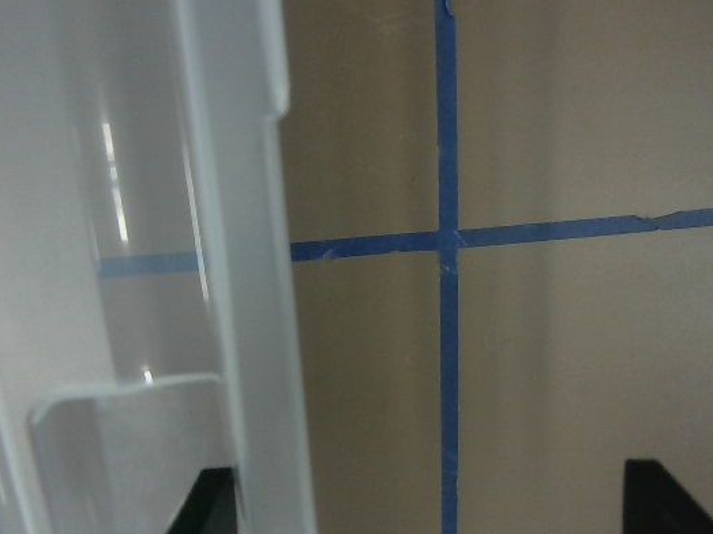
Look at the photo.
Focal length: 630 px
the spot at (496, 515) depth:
38.0 cm.
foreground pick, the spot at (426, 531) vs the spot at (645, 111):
The spot at (645, 111).
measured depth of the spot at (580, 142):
31.3 cm.
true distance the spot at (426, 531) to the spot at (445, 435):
6.6 cm.
